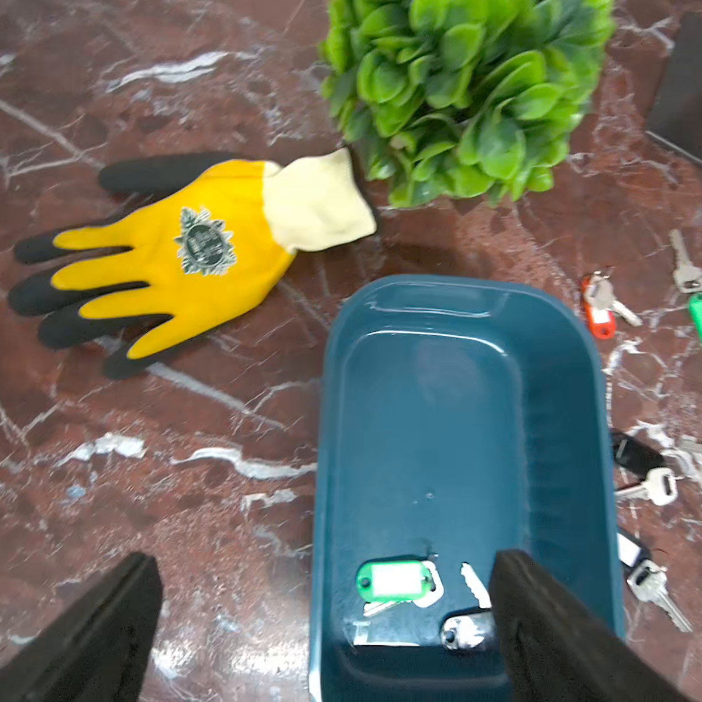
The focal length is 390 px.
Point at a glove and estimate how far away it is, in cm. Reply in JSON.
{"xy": [159, 273], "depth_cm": 26.1}
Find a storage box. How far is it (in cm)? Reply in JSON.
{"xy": [433, 426], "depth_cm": 28.0}
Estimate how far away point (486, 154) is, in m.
0.202
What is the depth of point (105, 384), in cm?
26.8
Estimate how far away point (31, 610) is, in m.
0.239
